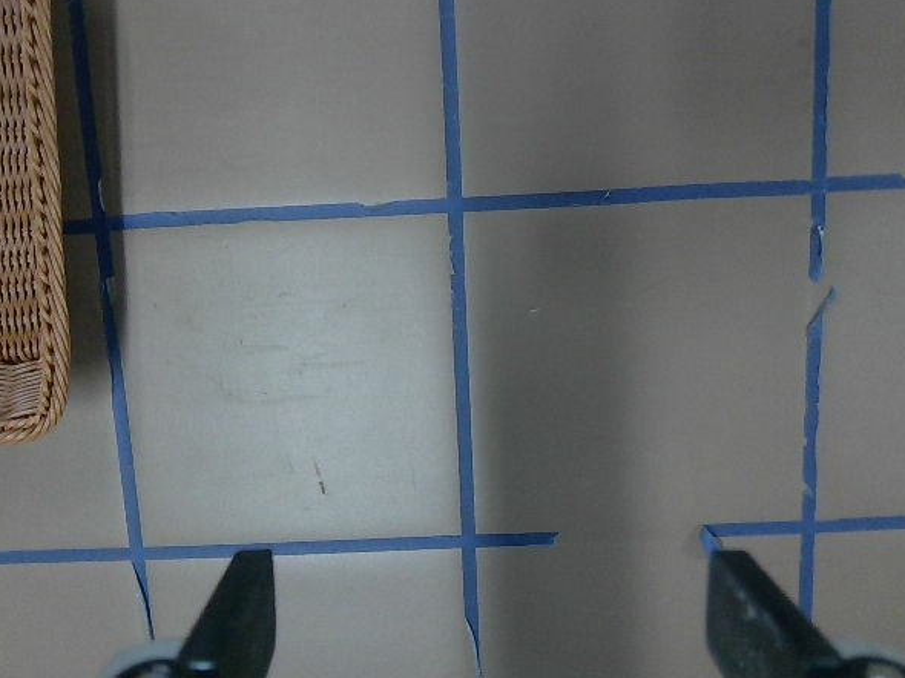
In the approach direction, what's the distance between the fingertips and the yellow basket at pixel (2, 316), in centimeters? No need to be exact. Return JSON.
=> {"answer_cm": 32}
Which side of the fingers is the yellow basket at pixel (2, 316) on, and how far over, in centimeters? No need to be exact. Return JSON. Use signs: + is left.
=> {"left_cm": 30}
